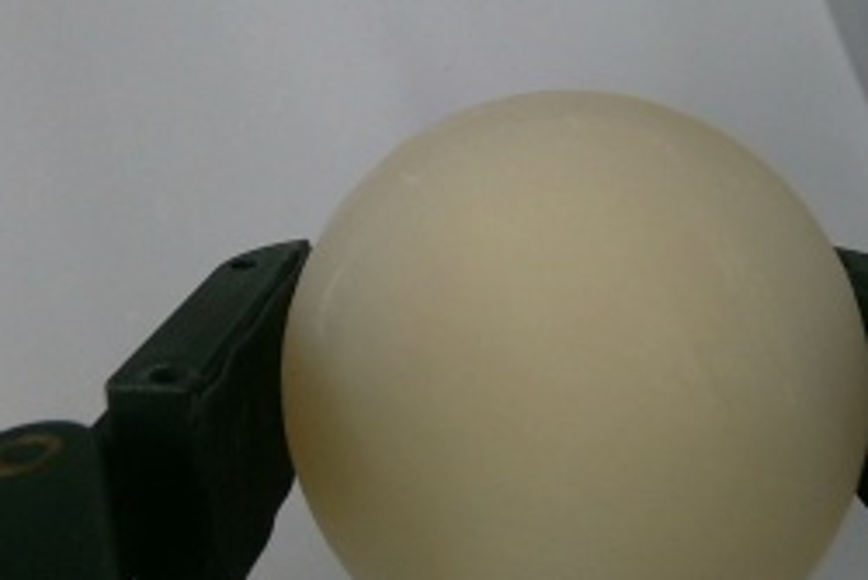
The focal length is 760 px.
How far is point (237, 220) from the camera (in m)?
0.17
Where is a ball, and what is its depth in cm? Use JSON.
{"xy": [574, 359], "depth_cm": 7.1}
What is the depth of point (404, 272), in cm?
7.4
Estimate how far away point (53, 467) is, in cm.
6.2
